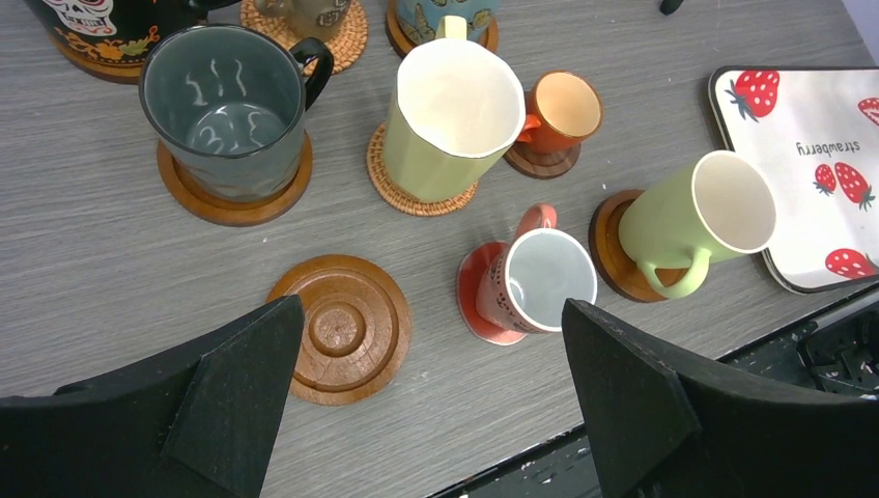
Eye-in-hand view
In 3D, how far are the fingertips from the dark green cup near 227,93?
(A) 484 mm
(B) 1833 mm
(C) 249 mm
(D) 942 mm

C

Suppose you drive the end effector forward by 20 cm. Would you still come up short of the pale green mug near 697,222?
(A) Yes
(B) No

B

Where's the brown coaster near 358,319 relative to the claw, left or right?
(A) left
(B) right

A

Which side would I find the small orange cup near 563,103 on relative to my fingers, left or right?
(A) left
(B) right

B

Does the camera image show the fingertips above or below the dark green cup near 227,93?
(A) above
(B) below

B

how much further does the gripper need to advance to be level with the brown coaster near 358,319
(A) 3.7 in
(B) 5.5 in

A

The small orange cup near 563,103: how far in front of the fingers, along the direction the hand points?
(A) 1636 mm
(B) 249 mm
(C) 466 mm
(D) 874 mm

B

